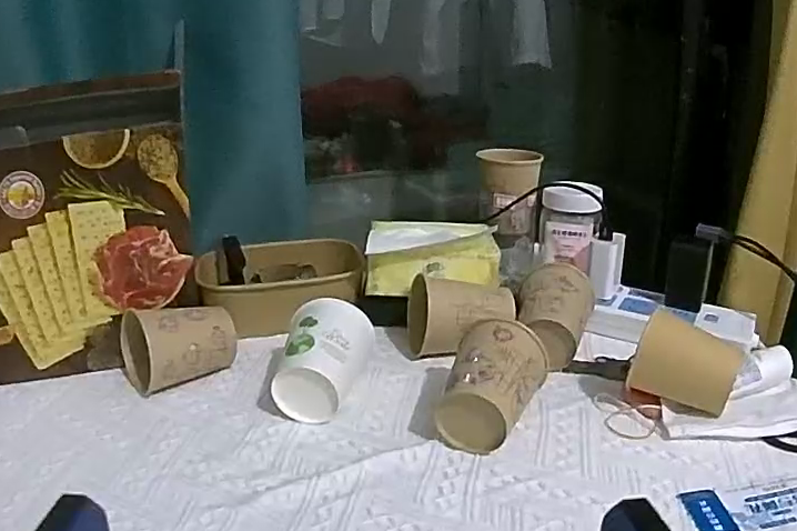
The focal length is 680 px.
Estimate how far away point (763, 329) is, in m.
0.995
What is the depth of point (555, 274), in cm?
62.0
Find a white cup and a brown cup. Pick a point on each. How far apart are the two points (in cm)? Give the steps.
White cup: pixel (324, 356), depth ≈ 52.6 cm
Brown cup: pixel (490, 382), depth ≈ 47.2 cm
Offset in the image plane ≈ 11.9 cm
Depth offset = 52.6 − 47.2 = 5.4 cm
Total distance = √(offset in the image plane² + depth offset²) = √(11.9² + 5.4²) = 13.1 cm
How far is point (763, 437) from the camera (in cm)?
46.6
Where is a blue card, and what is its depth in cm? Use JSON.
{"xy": [750, 514], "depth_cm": 39.3}
